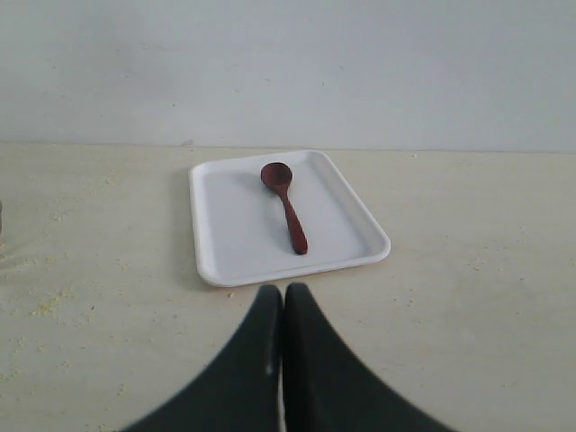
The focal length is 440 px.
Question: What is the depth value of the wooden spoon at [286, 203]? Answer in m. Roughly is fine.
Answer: 0.53 m

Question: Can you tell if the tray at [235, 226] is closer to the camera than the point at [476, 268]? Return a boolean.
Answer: false

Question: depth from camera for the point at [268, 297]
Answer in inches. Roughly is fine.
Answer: 4 in

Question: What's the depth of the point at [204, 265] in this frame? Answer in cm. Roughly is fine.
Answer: 44 cm

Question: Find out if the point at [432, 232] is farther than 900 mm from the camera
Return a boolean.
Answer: false

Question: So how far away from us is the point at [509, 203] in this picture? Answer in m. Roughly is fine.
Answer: 0.53 m

